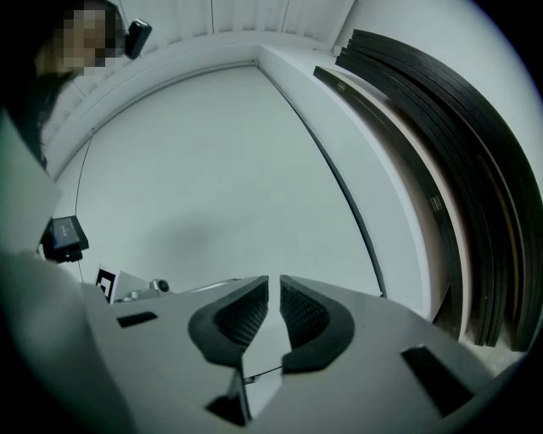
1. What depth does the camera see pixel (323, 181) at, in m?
0.356 m
